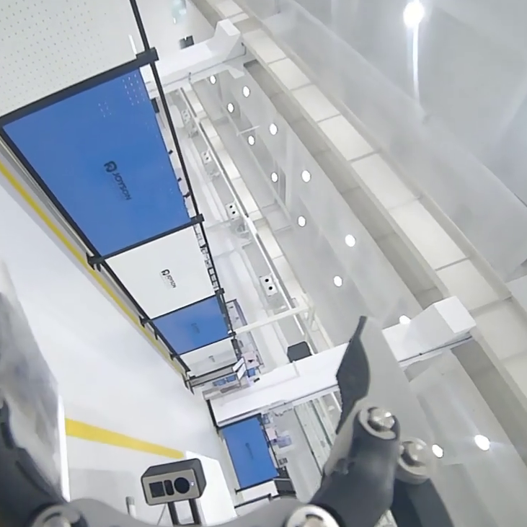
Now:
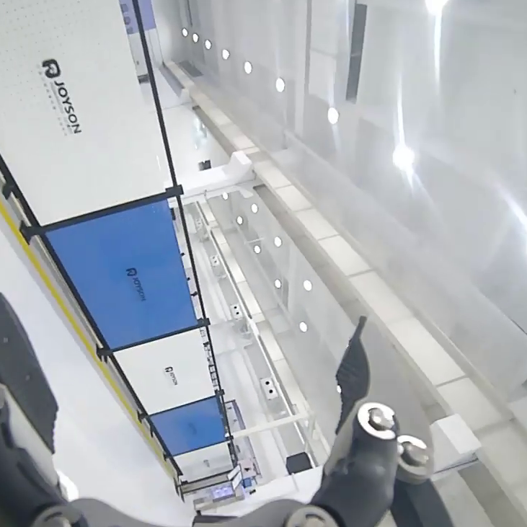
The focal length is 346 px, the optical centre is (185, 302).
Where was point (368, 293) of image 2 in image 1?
[370, 178]
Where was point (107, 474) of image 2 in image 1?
[112, 378]
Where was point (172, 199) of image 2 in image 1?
[148, 75]
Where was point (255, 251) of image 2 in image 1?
[249, 143]
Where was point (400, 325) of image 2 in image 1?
[402, 211]
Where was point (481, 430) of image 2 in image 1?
[477, 310]
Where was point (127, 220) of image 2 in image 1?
[97, 104]
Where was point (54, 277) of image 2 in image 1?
[25, 183]
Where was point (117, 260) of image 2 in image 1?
[93, 154]
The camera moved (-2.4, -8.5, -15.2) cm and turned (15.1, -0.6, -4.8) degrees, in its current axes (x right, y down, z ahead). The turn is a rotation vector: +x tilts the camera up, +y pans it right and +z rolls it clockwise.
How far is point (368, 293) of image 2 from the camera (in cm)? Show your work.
Same point in image 1: (370, 178)
Lens distortion: small
With the camera's turn undone = (370, 178) rotated by (-15.1, 0.6, 4.8) degrees = (371, 289)
Shift in y = 289 - 293 = -4 px, too small to triangulate
Depth by eye ≈ 550.6 cm
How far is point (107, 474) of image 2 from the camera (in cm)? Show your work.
Same point in image 1: (112, 378)
Lens distortion: small
With the camera's turn undone = (112, 378) rotated by (-15.1, 0.6, 4.8) degrees = (98, 474)
Shift in x = 98 - 107 = -9 px, too small to triangulate
Depth by eye ≈ 279.9 cm
